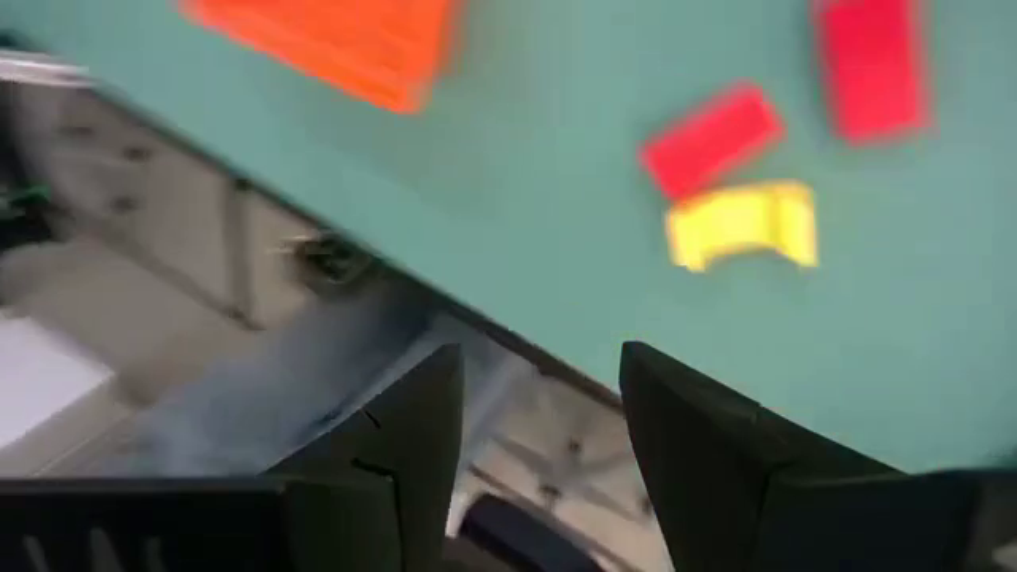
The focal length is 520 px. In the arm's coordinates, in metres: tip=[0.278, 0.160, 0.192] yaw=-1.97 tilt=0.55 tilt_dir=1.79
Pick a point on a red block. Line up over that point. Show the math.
Red block: at (733, 127)
Where the gripper would land: (713, 97)
Error right in the picture: about 0.013 m
Error up in the picture: about -0.010 m
Picture right, in the arm's axes = (cos(yaw), sin(yaw)) = (cos(-1.97), sin(-1.97)) = (-0.389, -0.921)
Picture up, in the arm's axes = (-sin(yaw), cos(yaw)) = (0.921, -0.389)
Move = error right * picture right + error up * picture up = 0.013 * (-0.389, -0.921) + (-0.010) * (0.921, -0.389) = (-0.014, -0.008) m
Goal = tip + move = (0.278, 0.160) + (-0.014, -0.008) = (0.264, 0.152) m
Distance to move = sqrt((-0.014)^2 + (-0.008)^2) = 0.016 m
Lined up already (within 0.02 m)? 0.016 < 0.02, so yes
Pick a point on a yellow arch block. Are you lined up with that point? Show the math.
Yellow arch block: at (742, 220)
Where the gripper would land: (713, 97)
Error right in the picture: about 0.029 m
Error up in the picture: about -0.054 m
Picture right, in the arm's axes = (cos(yaw), sin(yaw)) = (cos(-1.97), sin(-1.97)) = (-0.389, -0.921)
Picture up, in the arm's axes = (-sin(yaw), cos(yaw)) = (0.921, -0.389)
Move = error right * picture right + error up * picture up = 0.029 * (-0.389, -0.921) + (-0.054) * (0.921, -0.389) = (-0.061, -0.006) m
Goal = tip + move = (0.278, 0.160) + (-0.061, -0.006) = (0.217, 0.154) m
Distance to move = sqrt((-0.061)^2 + (-0.006)^2) = 0.061 m
Lined up (within 0.02 m)? 0.061 >= 0.02, so no
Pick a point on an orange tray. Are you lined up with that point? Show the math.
Orange tray: at (366, 45)
Where the gripper would land: (713, 97)
Error right in the picture: about -0.190 m
Error up in the picture: about 0.006 m
Picture right, in the arm's axes = (cos(yaw), sin(yaw)) = (cos(-1.97), sin(-1.97)) = (-0.389, -0.921)
Picture up, in the arm's axes = (-sin(yaw), cos(yaw)) = (0.921, -0.389)
Move = error right * picture right + error up * picture up = -0.190 * (-0.389, -0.921) + 0.006 * (0.921, -0.389) = (0.079, 0.173) m
Goal = tip + move = (0.278, 0.160) + (0.079, 0.173) = (0.357, 0.333) m
Distance to move = sqrt(0.079^2 + 0.173^2) = 0.190 m
Lined up (within 0.02 m)? 0.190 >= 0.02, so no
